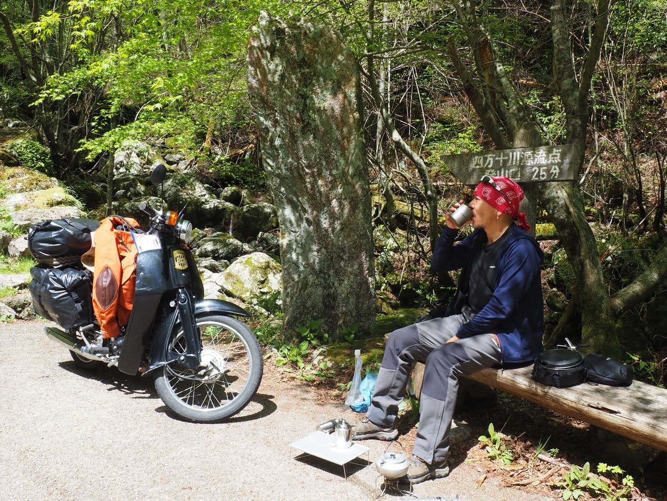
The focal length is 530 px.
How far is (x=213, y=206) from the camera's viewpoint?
14.5 metres

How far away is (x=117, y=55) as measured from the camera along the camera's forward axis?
805 centimetres

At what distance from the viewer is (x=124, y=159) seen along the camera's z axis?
16.7 metres

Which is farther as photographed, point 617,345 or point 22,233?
point 22,233

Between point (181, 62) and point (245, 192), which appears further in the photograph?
point (245, 192)

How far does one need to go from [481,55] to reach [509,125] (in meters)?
1.10

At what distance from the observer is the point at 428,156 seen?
12305 millimetres

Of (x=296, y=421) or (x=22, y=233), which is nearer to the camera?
(x=296, y=421)

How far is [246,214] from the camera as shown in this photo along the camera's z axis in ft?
45.9

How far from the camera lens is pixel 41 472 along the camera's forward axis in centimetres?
290

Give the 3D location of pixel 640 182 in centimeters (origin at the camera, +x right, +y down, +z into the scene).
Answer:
(439, -97, 760)

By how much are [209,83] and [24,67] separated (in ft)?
25.8

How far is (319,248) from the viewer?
5.38 meters

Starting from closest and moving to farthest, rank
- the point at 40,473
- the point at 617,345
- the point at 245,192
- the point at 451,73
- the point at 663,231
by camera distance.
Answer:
the point at 40,473
the point at 617,345
the point at 663,231
the point at 451,73
the point at 245,192

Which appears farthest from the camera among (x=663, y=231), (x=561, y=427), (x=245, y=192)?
(x=245, y=192)

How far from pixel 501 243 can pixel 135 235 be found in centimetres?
256

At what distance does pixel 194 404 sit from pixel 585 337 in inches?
141

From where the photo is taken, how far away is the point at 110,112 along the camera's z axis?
1073 centimetres

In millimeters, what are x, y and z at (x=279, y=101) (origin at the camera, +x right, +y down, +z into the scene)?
(-534, -1480, 5293)

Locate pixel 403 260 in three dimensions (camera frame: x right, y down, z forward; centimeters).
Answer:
(132, 19, 1003)

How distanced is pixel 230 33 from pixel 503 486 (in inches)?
235

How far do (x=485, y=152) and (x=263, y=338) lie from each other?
119 inches

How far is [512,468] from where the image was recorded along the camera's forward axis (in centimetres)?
321
